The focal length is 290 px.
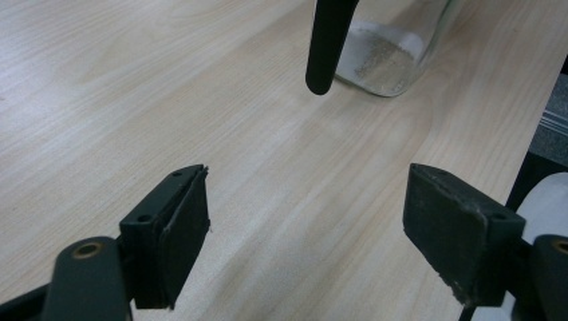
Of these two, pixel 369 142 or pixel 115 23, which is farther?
pixel 115 23

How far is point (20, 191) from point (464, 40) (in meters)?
0.305

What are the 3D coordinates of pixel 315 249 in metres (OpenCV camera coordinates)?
(0.014, 0.040, 0.132)

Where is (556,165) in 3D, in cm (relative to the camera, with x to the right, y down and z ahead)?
(30.6, 0.5, 32.4)

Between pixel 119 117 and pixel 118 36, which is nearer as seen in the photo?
pixel 119 117

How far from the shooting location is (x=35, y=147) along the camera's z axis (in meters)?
0.160

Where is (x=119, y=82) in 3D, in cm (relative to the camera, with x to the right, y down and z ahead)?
(-10.8, -5.2, 19.1)

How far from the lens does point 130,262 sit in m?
0.064

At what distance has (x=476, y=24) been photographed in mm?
239

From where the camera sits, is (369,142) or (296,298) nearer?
(296,298)

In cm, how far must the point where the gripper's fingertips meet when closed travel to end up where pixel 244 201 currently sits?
4.5

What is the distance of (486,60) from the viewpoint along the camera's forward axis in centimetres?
21.3

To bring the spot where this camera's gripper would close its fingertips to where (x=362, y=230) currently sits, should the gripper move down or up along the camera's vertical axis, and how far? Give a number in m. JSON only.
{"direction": "down", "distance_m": 0.026}

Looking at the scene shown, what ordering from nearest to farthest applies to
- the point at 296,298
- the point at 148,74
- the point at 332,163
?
the point at 296,298 → the point at 332,163 → the point at 148,74

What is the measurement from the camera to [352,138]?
0.553ft

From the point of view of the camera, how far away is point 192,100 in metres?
0.182

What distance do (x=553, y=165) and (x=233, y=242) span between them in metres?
0.377

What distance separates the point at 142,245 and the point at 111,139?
0.124 m

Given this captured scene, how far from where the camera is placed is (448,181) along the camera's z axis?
0.081m

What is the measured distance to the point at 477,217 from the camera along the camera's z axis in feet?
0.215

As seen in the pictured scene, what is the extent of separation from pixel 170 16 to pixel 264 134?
14.6cm

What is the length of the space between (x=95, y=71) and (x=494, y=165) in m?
0.256

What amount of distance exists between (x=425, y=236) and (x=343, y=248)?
0.172 feet

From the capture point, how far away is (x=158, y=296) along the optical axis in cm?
6.7

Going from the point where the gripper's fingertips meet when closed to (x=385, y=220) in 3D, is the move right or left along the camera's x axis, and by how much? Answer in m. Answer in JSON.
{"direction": "right", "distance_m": 0.039}

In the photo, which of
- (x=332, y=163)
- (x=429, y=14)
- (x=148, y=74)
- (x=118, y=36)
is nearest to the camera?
(x=332, y=163)

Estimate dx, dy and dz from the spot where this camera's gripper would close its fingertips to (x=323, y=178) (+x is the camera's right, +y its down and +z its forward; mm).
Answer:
(11, 2, 40)
